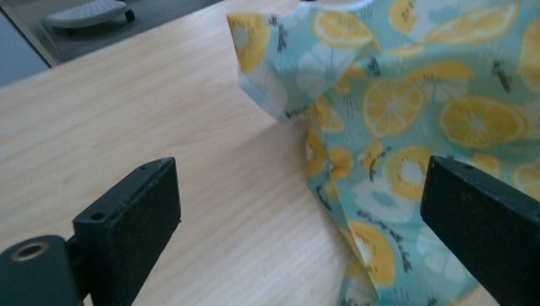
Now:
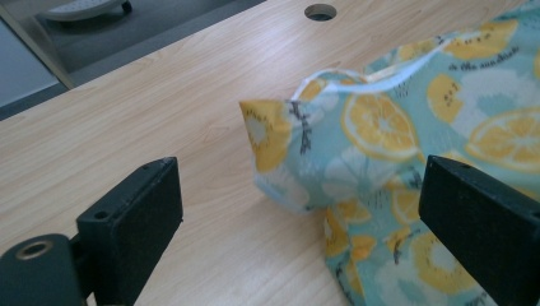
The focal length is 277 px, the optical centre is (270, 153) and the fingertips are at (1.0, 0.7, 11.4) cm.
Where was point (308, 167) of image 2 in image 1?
[284, 62]
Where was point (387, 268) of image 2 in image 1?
[363, 184]
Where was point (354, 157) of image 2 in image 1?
[322, 50]
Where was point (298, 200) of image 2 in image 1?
[278, 102]
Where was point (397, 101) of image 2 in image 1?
[363, 20]
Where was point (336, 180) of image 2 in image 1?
[308, 71]
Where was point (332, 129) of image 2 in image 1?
[304, 31]
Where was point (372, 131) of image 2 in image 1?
[336, 29]
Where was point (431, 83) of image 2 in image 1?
[391, 5]
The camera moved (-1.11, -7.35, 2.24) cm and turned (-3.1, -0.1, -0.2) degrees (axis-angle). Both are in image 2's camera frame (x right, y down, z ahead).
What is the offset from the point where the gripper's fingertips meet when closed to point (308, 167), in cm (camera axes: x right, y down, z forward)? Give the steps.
Same point in image 1: (284, 62)
Lens distortion: small
Without the rotation = (284, 62) rotated by (3.1, 0.1, 0.2) degrees = (285, 45)
Parallax in y = 45 - 167 = -122 px
Pixels from centre = 45 - 153 = -108 px
Depth = (focal length * move down - pixels from centre * move ahead) / parallax = (277 * (-7.35) - (-108) * 2.24) / (-122) = (-2035.95 - (-241.92)) / (-122) = -1794.03 / (-122) = 14.7 cm
Right of the camera = (x - centre x) * depth / focal length = (308 - 270) * 14.7 / 277 = 2.0 cm
Down from the camera = (y - centre y) * depth / focal length = (167 - 153) * 14.7 / 277 = 0.7 cm
Offset = (right, down, depth) - fingertips = (2.0, 0.7, 14.7) - (1.0, 0.7, 11.4) = (1.0, 0.0, 3.3) cm
Between the fingers? no
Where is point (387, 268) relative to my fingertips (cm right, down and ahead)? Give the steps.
Same point in image 1: (363, 184)
Lens distortion: small
Without the rotation = (363, 184) rotated by (3.1, 0.1, 0.2) degrees = (363, 169)
Parallax in y = 169 - 268 = -99 px
Pixels from centre = 169 - 153 = 16 px
Depth = (focal length * move down - pixels from centre * move ahead) / parallax = (277 * (-7.35) - 16 * 2.24) / (-99) = (-2035.95 - 35.84) / (-99) = -2071.79 / (-99) = 20.9 cm
Right of the camera ≈ 9.0 cm
Down from the camera ≈ 8.8 cm
Offset = (right, down, depth) - fingertips = (9.0, 8.8, 20.9) - (1.0, 0.7, 11.4) = (8.0, 8.1, 9.5) cm
Between the fingers? no
